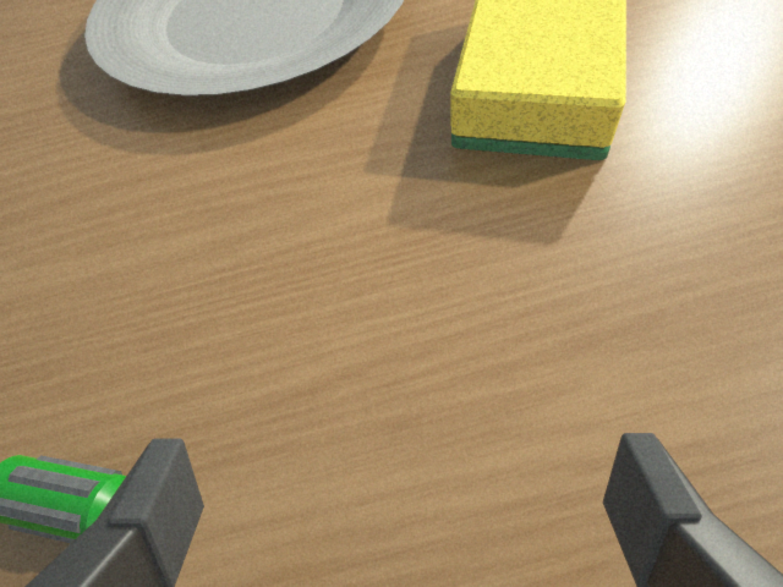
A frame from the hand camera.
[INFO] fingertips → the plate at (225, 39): 25.7 centimetres.
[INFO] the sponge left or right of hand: Right.
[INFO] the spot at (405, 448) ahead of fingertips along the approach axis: 3.7 centimetres.
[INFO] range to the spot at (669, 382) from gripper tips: 9.7 centimetres.
